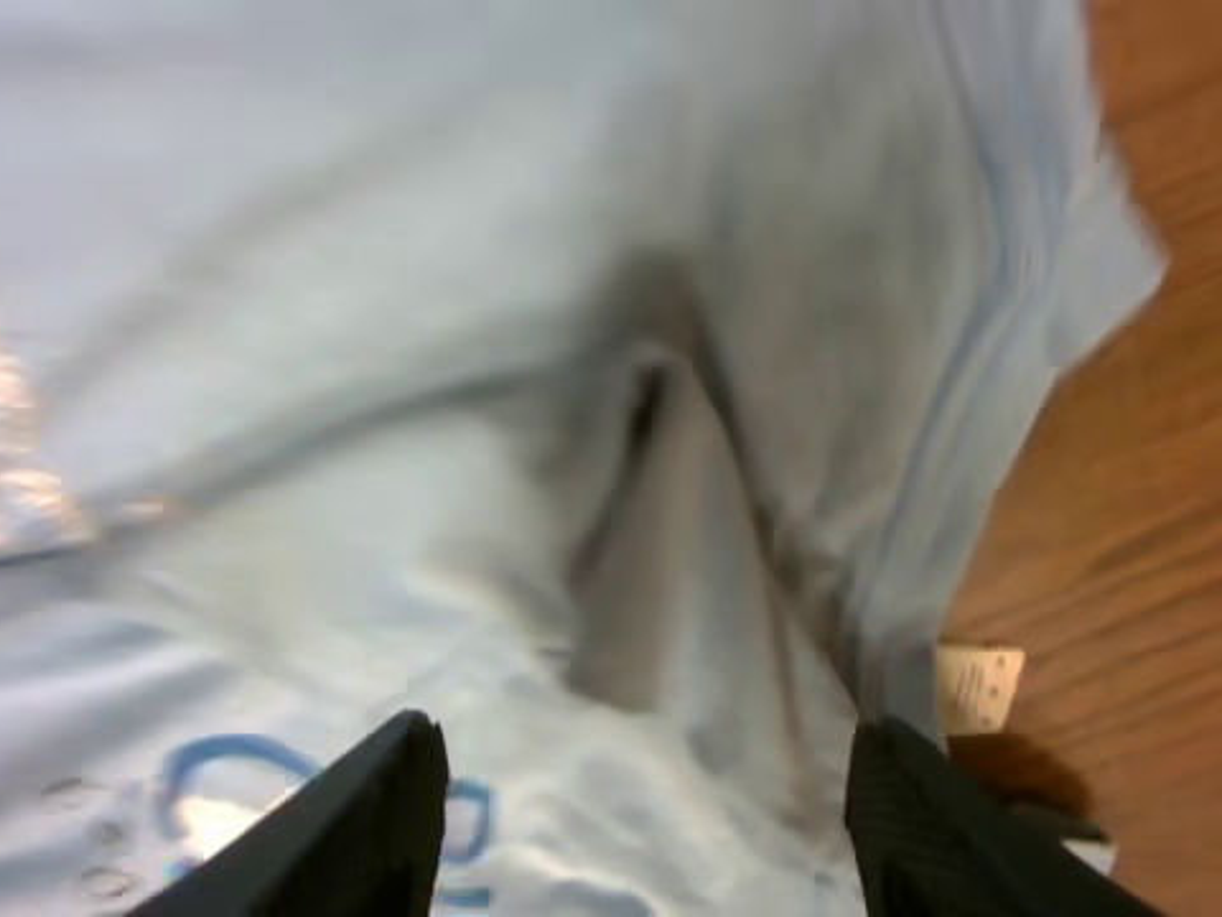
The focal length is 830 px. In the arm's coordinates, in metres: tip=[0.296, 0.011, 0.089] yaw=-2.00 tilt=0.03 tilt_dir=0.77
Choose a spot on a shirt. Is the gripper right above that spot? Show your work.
Shirt: at (653, 485)
Spot straight below the gripper: (659, 437)
Error right in the picture ≈ -0.001 m
Error up in the picture ≈ -0.012 m
Picture right, in the arm's axes = (cos(yaw), sin(yaw)) = (cos(-2.00), sin(-2.00)) = (-0.416, -0.909)
Picture up, in the arm's axes = (-sin(yaw), cos(yaw)) = (0.909, -0.416)
Move = error right × picture right + error up × picture up = -0.001 × (-0.416, -0.909) + (-0.012) × (0.909, -0.416) = (-0.010, 0.006) m
Goal = tip + move = (0.296, 0.011) + (-0.010, 0.006) = (0.286, 0.017) m
Length of the move = √((-0.010)² + 0.006²) = 0.012 m
Lined up (within 0.02 m)? 0.012 < 0.02, so yes
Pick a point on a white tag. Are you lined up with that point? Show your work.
White tag: at (986, 689)
Spot straight below the gripper: (659, 437)
Error right in the picture ≈ 0.082 m
Error up in the picture ≈ -0.067 m
Picture right, in the arm's axes = (cos(yaw), sin(yaw)) = (cos(-2.00), sin(-2.00)) = (-0.416, -0.909)
Picture up, in the arm's axes = (-sin(yaw), cos(yaw)) = (0.909, -0.416)
Move = error right × picture right + error up × picture up = 0.082 × (-0.416, -0.909) + (-0.067) × (0.909, -0.416) = (-0.095, -0.047) m
Goal = tip + move = (0.296, 0.011) + (-0.095, -0.047) = (0.201, -0.036) m
Length of the move = √((-0.095)² + (-0.047)²) = 0.106 m
Lined up (within 0.02 m)? 0.106 ≥ 0.02, so no
